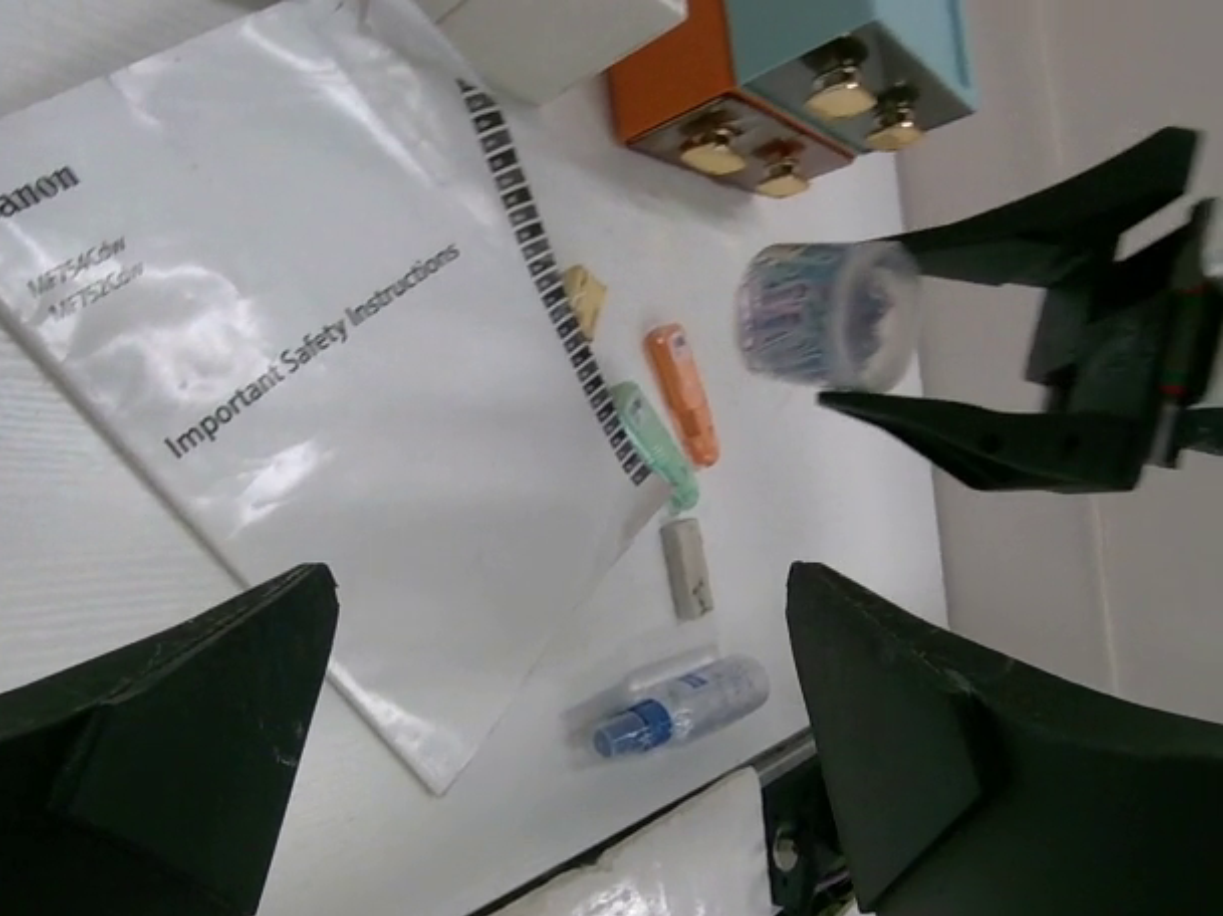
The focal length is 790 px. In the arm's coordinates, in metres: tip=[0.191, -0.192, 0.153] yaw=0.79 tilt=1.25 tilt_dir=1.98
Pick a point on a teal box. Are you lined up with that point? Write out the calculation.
Teal box: at (912, 41)
Where the gripper would land, going straight down: (216, 606)
Error right in the picture ≈ 0.242 m
Error up in the picture ≈ 0.270 m
Picture right, in the arm's axes = (cos(yaw), sin(yaw)) = (cos(0.79), sin(0.79)) = (0.704, 0.710)
Picture up, in the arm's axes = (-sin(yaw), cos(yaw)) = (-0.710, 0.704)
Move = error right × picture right + error up × picture up = 0.242 × (0.704, 0.710) + 0.270 × (-0.710, 0.704) = (-0.021, 0.362) m
Target = tip + move = (0.191, -0.192) + (-0.021, 0.362) = (0.170, 0.170) m
Length of the move = √((-0.021)² + 0.362²) = 0.363 m
Lined up (within 0.02 m)? 0.363 ≥ 0.02, so no
